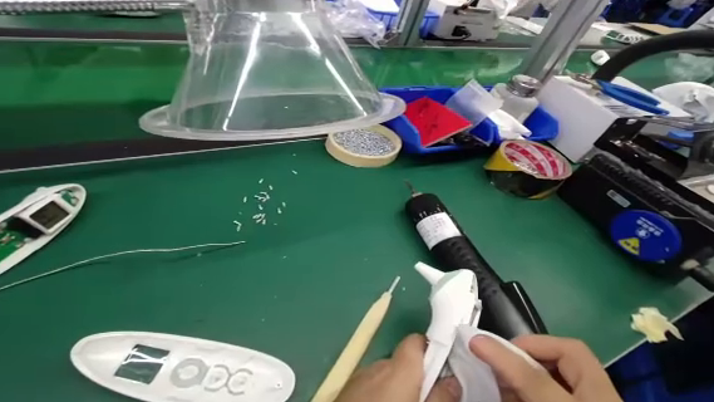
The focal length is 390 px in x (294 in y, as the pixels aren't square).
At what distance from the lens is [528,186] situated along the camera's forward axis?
42.0cm

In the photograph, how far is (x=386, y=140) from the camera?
45.2 centimetres

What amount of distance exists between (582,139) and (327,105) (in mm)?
423

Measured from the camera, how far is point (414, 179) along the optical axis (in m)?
0.427

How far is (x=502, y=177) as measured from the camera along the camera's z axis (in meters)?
0.432

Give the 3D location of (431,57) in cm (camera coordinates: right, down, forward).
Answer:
(18.3, -46.6, 88.3)

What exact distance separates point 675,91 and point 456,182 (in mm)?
421

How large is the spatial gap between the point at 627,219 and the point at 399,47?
0.628 m

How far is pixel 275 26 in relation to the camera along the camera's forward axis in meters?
0.219

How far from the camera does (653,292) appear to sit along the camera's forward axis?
1.257ft

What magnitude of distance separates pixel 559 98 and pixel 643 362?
83.9 cm

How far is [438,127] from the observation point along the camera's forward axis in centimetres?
42.6

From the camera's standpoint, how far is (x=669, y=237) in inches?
14.01

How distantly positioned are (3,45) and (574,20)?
3.318 ft

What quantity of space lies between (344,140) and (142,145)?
0.219 meters

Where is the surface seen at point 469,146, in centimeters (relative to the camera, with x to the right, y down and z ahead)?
(12.6, -8.2, 42.6)

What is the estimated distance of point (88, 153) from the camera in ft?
1.372

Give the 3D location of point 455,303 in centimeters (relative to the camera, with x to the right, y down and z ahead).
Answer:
(6.0, 7.9, 26.0)
